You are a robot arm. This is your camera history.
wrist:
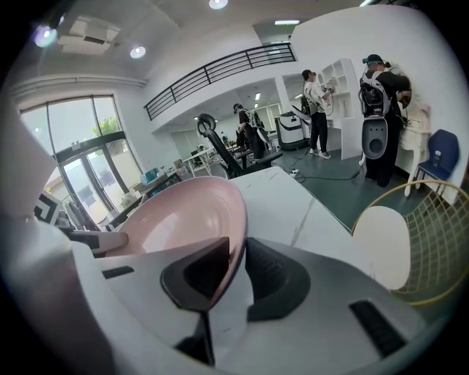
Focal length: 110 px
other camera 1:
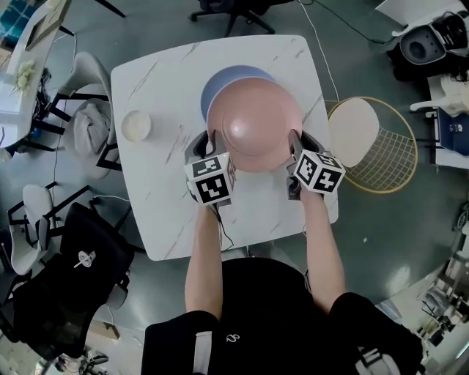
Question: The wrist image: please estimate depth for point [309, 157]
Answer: Point [309, 157] has a depth from the camera of 2.19 m.

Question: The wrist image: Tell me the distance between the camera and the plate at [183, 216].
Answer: The plate at [183, 216] lies at roughly 0.16 m from the camera.

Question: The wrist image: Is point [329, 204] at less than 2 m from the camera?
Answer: Yes.

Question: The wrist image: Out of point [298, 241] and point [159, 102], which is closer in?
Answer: Out of point [298, 241] and point [159, 102], closest to the camera is point [298, 241].

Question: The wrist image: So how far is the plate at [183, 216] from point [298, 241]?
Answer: The segment joining the plate at [183, 216] and point [298, 241] has a length of 0.19 m.

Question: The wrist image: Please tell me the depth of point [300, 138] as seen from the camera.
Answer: Judging by eye, point [300, 138] is 2.75 m from the camera.

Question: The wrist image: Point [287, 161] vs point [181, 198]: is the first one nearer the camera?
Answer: No.

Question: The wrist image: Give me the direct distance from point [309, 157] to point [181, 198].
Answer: Taking depth into account, point [309, 157] and point [181, 198] are 2.72 m apart.

